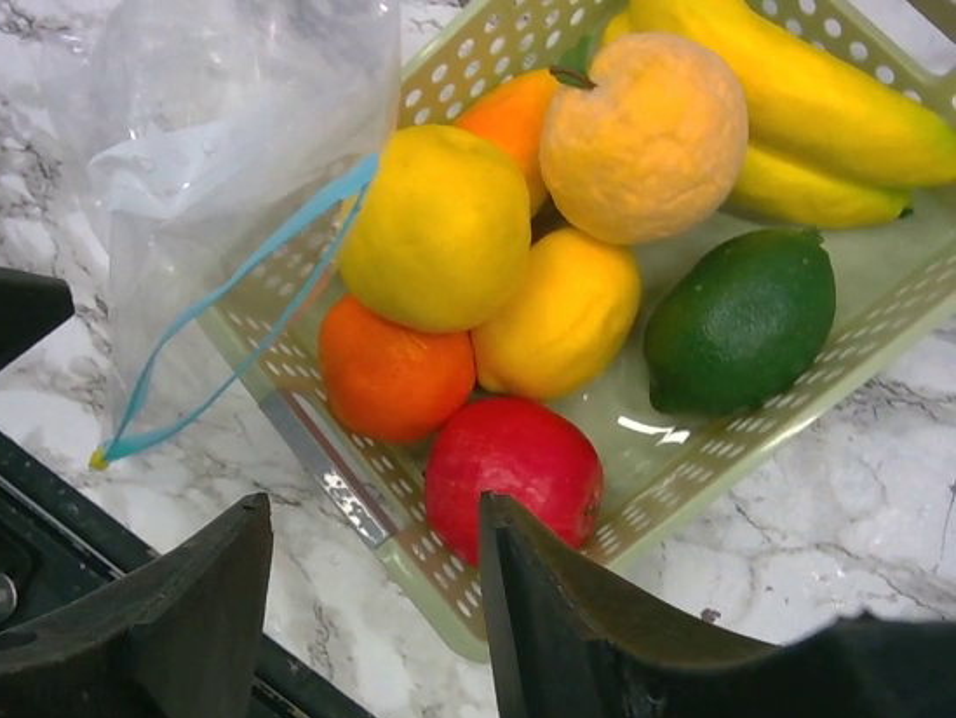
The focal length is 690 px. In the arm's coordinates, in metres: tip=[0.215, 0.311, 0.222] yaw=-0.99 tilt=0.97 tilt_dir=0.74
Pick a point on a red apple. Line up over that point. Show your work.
Red apple: pixel (505, 445)
Where the gripper would land: (465, 498)
Gap right in the picture ≈ 0.016 m
Gap up in the picture ≈ 0.021 m
Picture right, in the arm's axes = (cos(yaw), sin(yaw)) = (cos(-0.99), sin(-0.99)) = (0.549, -0.836)
Picture up, in the arm's axes = (-sin(yaw), cos(yaw)) = (0.836, 0.549)
Move = gap right * picture right + gap up * picture up = 0.016 * (0.549, -0.836) + 0.021 * (0.836, 0.549) = (0.026, -0.002) m
New position = tip + move = (0.215, 0.311) + (0.026, -0.002) = (0.241, 0.309) m
Distance to move = sqrt(0.026^2 + (-0.002)^2) = 0.026 m
Lined up to begin with (within 0.02 m)? 0.026 >= 0.02, so no
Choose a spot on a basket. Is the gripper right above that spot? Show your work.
Basket: pixel (895, 269)
Where the gripper would land: (465, 498)
Gap right in the picture ≈ 0.190 m
Gap up in the picture ≈ 0.099 m
Picture right, in the arm's axes = (cos(yaw), sin(yaw)) = (cos(-0.99), sin(-0.99)) = (0.549, -0.836)
Picture up, in the arm's axes = (-sin(yaw), cos(yaw)) = (0.836, 0.549)
Move = gap right * picture right + gap up * picture up = 0.190 * (0.549, -0.836) + 0.099 * (0.836, 0.549) = (0.187, -0.104) m
New position = tip + move = (0.215, 0.311) + (0.187, -0.104) = (0.402, 0.207) m
Distance to move = sqrt(0.187^2 + (-0.104)^2) = 0.214 m
Lined up (within 0.02 m)? 0.214 >= 0.02, so no
